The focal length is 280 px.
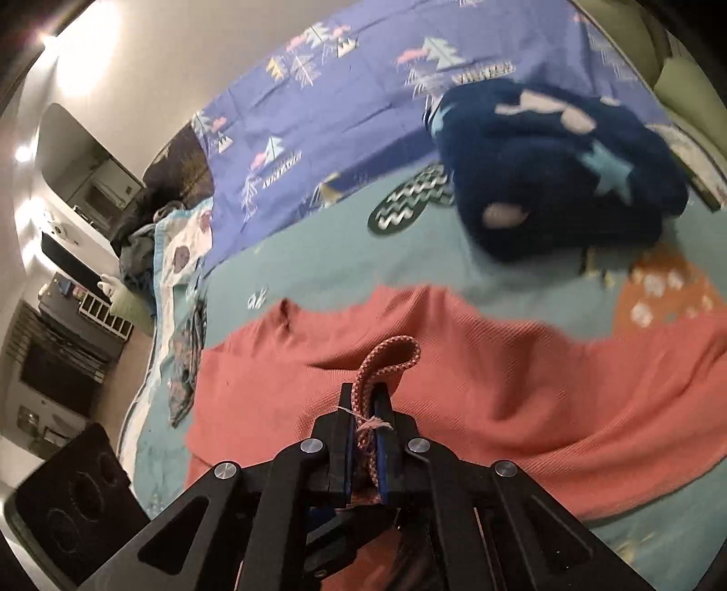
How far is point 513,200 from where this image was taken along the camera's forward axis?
0.543ft

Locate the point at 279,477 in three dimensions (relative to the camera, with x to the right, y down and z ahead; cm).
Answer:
(-2.2, 4.0, 6.1)

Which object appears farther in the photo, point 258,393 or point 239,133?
point 239,133

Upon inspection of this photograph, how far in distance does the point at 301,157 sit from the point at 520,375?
2.379ft

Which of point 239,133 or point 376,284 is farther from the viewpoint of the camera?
point 239,133

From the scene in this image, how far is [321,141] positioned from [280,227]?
261 mm

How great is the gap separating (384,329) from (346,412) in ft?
0.41

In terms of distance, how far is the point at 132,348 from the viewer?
2603 millimetres

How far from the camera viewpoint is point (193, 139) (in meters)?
0.84

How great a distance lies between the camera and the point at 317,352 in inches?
9.63

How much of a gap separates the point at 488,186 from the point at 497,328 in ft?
0.35

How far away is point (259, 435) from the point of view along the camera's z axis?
9.11 inches

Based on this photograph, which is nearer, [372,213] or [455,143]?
[455,143]

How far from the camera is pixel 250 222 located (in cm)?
70.4

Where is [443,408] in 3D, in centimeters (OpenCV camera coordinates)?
(5.0, 5.7, 16.8)

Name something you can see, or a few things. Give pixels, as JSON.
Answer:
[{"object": "sleeve cuff", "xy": [391, 357]}]

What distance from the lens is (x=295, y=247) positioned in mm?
385

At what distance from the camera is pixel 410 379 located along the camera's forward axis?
19.1 cm
